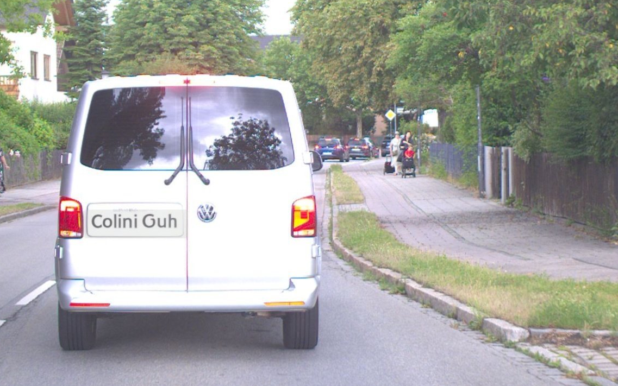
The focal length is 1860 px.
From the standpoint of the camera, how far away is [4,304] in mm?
17931

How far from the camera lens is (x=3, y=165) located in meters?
49.9

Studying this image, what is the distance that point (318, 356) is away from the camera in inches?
506

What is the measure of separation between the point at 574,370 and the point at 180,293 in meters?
2.63

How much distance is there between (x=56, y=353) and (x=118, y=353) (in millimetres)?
464

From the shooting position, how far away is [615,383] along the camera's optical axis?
1166cm

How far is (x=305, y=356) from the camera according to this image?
12.8 m

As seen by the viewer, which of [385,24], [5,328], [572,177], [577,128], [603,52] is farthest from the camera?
[385,24]

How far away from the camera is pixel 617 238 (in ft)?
78.2

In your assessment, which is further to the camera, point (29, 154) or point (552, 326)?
point (29, 154)

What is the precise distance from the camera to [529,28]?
2241cm

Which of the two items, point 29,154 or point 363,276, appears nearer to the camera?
point 363,276

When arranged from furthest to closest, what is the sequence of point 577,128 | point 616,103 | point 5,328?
point 577,128, point 616,103, point 5,328

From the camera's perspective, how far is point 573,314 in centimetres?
1397

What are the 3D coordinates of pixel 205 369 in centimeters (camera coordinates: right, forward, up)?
(-69, 1250, -118)

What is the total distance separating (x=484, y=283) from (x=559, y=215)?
1322 cm

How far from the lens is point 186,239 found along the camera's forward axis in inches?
488

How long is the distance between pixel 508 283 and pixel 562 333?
12.3 feet

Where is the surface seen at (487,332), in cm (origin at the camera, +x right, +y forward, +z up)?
(142, 1487, -110)

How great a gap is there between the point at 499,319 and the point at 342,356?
80.6 inches

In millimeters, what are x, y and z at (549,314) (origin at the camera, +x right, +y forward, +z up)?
(1899, 14738, -951)

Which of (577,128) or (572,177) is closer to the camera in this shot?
(577,128)

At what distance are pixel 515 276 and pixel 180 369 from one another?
6.23 metres
